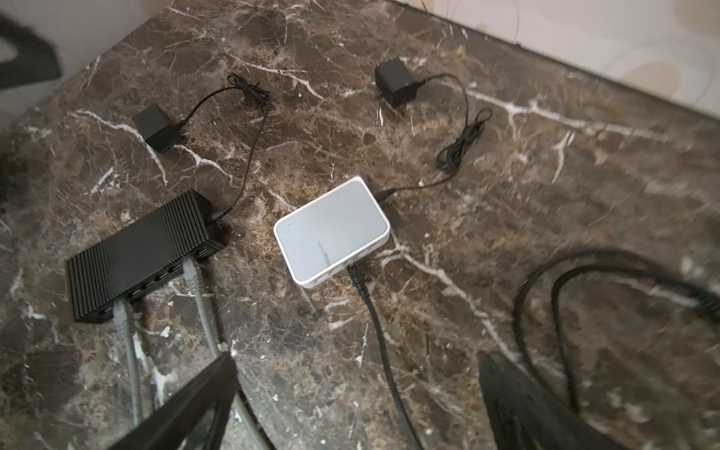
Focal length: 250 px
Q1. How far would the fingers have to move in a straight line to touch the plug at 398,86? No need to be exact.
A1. 29 cm

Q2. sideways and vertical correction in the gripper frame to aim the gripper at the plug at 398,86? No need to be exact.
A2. right: 5 cm, up: 9 cm

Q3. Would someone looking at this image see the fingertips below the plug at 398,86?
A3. yes

